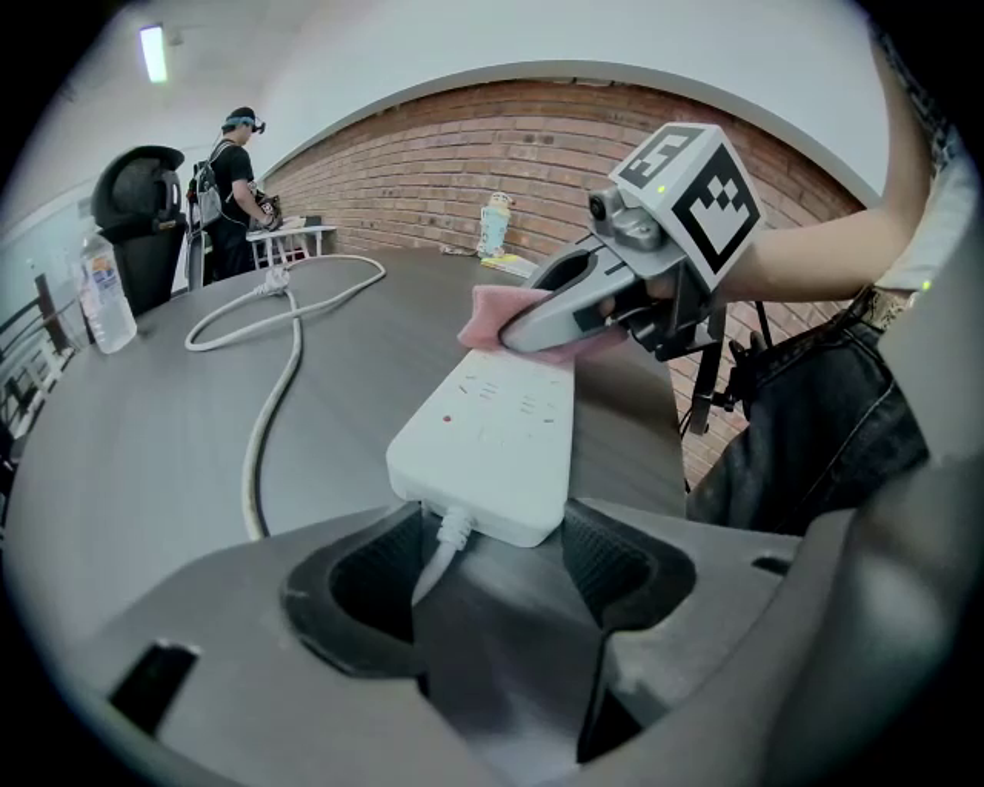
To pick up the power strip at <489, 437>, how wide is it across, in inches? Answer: It measures about 3.3 inches.
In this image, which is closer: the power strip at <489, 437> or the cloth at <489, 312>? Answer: Closer: the power strip
